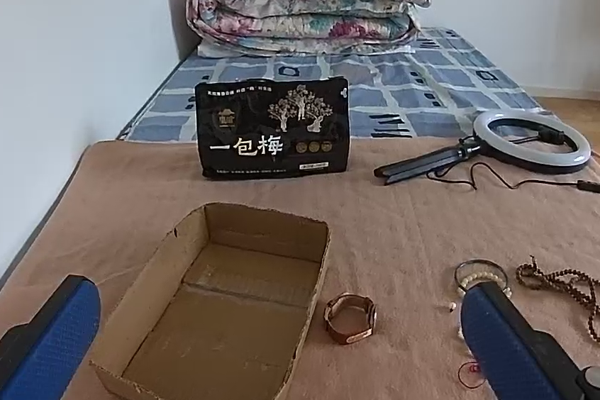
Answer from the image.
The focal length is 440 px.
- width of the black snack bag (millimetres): 148
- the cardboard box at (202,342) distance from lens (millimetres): 411
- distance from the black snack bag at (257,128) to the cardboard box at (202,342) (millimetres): 344
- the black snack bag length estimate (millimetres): 231
